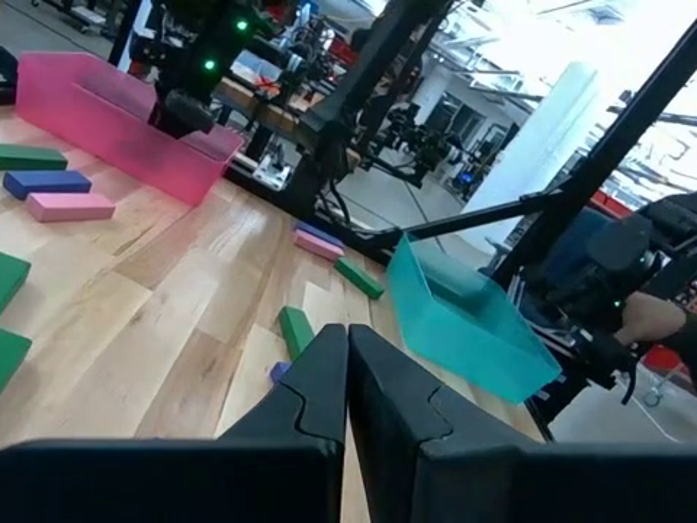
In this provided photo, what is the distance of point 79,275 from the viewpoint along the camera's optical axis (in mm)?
350

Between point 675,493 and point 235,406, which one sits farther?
point 235,406

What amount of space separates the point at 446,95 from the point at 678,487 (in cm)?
472.5

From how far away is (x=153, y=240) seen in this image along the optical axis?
45.6cm

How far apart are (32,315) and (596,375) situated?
0.894 m

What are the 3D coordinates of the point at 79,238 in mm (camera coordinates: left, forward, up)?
(234, 389, 20)

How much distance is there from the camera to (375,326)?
0.569 metres

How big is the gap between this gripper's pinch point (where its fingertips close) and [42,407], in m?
0.224

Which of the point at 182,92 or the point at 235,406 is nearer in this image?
the point at 235,406

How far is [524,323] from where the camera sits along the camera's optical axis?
27.82 inches

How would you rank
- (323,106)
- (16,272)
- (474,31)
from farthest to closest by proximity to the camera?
1. (474,31)
2. (323,106)
3. (16,272)

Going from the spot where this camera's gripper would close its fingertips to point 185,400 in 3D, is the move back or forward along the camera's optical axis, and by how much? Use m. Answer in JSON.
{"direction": "forward", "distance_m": 0.196}

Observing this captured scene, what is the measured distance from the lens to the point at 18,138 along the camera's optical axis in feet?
1.564

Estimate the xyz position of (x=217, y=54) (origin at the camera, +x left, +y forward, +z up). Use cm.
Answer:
(15.6, 54.6, 24.5)

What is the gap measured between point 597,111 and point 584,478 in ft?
14.081

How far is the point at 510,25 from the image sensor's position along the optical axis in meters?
4.232

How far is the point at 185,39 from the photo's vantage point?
0.534 meters

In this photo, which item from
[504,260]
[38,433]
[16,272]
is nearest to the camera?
[38,433]

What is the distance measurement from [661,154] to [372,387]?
460.7cm

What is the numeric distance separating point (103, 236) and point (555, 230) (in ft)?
2.176

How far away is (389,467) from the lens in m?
0.072

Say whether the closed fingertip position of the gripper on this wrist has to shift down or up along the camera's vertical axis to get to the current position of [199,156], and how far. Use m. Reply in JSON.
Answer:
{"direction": "up", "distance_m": 0.145}

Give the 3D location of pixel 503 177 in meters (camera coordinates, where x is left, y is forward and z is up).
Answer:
(-1.254, 3.977, 0.683)

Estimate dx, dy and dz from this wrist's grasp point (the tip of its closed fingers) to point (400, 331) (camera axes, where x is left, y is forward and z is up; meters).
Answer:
(-0.063, 0.488, -0.068)

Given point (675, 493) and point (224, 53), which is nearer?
point (675, 493)

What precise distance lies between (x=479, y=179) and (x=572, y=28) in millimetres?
1396

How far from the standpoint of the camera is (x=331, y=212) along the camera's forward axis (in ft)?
2.584
